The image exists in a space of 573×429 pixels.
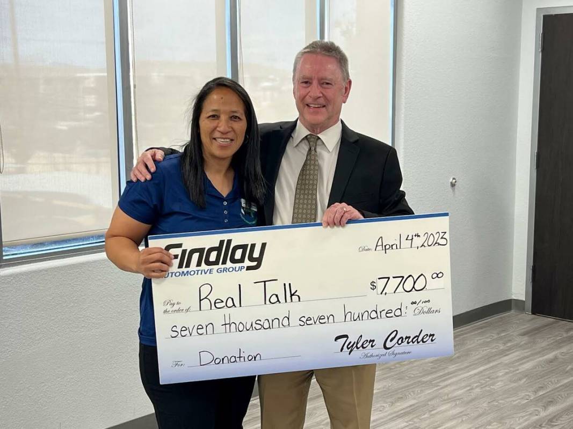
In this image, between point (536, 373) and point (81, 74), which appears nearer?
point (81, 74)

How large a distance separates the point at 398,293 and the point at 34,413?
5.39 feet

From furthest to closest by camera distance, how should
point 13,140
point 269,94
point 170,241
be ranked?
point 269,94, point 13,140, point 170,241

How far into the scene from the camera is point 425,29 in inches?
167

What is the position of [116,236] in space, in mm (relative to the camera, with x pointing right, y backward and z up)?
(-455, -1808, -60)

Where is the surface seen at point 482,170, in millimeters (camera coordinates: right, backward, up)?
(1407, -4844, 318)

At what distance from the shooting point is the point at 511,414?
3.34 m

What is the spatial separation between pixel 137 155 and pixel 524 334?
3.02m

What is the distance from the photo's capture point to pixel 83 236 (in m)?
2.93

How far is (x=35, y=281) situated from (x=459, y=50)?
10.3 ft

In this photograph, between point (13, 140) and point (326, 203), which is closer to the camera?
point (326, 203)

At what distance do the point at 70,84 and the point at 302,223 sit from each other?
142 centimetres

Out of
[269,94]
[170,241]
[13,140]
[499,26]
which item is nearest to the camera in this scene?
[170,241]

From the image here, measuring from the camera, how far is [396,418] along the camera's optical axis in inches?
130

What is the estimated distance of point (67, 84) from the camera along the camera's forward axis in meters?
2.77

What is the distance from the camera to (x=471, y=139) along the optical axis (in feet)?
15.5

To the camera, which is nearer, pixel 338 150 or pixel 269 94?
pixel 338 150

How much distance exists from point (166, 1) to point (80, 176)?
0.90 meters

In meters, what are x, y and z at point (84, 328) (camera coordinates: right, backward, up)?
(-0.85, -2.84, -0.48)

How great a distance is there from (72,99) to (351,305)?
1.57 m

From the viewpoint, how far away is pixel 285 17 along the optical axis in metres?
3.64

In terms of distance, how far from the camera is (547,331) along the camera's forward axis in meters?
4.71

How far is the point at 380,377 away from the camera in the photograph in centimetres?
385
